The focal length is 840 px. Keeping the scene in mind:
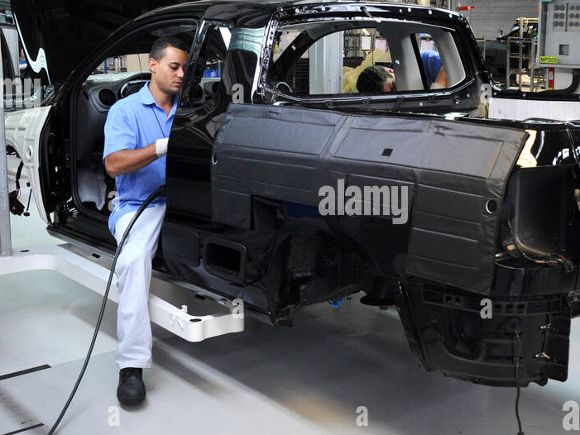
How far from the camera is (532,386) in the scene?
368 cm

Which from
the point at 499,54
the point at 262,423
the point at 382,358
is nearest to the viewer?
the point at 262,423

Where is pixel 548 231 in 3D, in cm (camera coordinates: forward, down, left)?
(239, 4, -76)

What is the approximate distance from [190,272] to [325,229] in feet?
3.21

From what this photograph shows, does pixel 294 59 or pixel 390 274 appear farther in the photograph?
pixel 294 59

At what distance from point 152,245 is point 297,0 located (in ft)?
4.06

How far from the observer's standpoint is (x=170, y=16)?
394 cm

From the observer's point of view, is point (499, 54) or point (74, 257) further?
point (499, 54)

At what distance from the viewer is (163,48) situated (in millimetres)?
3790

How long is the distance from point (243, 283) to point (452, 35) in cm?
178

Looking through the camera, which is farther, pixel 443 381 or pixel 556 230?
pixel 443 381

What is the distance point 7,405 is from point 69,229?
1.40 metres

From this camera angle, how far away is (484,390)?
3.61m

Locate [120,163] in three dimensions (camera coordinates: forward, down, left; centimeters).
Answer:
(373, -23, 73)

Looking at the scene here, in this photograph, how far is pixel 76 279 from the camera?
14.2 ft

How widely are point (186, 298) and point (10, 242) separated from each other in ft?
3.35

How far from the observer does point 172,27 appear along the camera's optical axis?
13.4 ft

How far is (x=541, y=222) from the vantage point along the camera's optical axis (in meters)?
2.37

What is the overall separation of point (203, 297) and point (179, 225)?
1.14ft

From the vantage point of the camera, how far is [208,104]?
350 cm

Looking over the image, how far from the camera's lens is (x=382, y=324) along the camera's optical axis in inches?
178

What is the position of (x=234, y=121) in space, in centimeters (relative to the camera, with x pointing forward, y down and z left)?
(328, -37, 21)

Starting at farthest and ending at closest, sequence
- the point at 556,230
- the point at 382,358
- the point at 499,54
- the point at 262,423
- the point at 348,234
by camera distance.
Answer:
the point at 499,54 → the point at 382,358 → the point at 262,423 → the point at 348,234 → the point at 556,230
